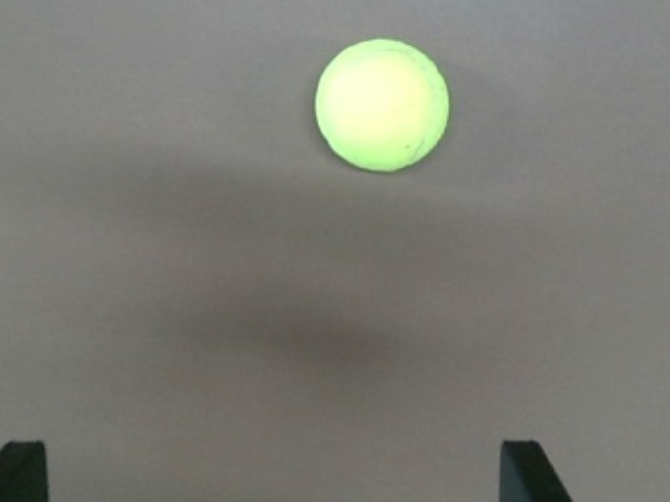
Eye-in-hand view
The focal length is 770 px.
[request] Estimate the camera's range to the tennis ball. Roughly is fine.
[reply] It's 38 centimeters away.
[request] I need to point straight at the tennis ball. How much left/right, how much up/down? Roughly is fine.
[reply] The move is 4 centimeters to the right and 7 centimeters up.
